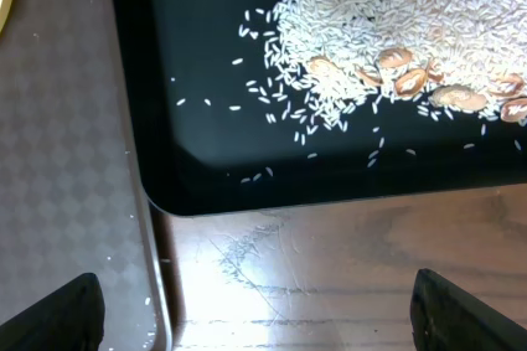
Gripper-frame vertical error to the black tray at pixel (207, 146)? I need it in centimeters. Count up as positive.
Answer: -2.9
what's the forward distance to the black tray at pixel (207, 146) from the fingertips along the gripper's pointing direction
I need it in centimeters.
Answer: 16.6
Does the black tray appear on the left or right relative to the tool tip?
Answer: left
